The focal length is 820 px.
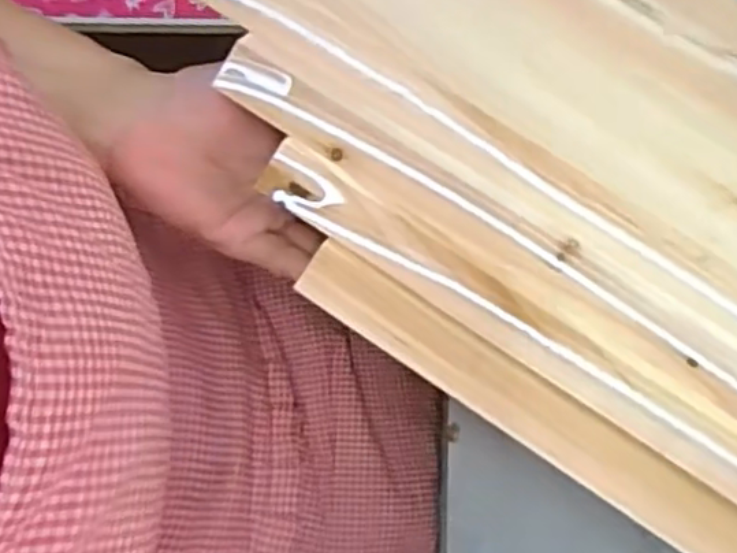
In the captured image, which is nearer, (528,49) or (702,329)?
(702,329)

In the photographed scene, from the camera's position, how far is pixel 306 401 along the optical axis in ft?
1.75

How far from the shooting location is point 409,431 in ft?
1.82

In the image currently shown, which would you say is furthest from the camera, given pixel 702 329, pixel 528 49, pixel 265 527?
pixel 265 527

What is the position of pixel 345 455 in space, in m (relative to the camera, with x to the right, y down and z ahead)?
(-0.013, 0.110, 0.532)

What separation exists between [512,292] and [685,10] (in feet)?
0.68

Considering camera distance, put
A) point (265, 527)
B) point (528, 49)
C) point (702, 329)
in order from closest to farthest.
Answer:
point (702, 329), point (528, 49), point (265, 527)

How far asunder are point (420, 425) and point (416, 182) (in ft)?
0.77

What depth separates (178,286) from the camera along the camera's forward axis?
0.48 metres

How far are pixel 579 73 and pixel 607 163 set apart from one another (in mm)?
60

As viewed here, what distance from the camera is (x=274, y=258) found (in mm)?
407

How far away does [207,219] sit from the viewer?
41.0 centimetres

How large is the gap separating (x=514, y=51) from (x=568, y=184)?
83 mm

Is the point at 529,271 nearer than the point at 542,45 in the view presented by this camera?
Yes

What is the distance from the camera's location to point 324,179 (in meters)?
0.38

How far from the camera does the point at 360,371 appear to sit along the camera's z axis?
1.792 ft

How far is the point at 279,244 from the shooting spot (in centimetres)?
41.1

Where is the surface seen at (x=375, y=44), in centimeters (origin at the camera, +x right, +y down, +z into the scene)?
(0.4, -11.1, 38.6)

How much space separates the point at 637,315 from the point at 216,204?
207mm

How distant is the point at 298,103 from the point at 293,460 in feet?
0.77

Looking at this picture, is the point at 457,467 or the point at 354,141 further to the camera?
the point at 457,467

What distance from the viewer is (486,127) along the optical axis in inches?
14.60

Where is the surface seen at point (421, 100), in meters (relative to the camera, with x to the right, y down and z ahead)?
(0.025, -0.082, 0.376)
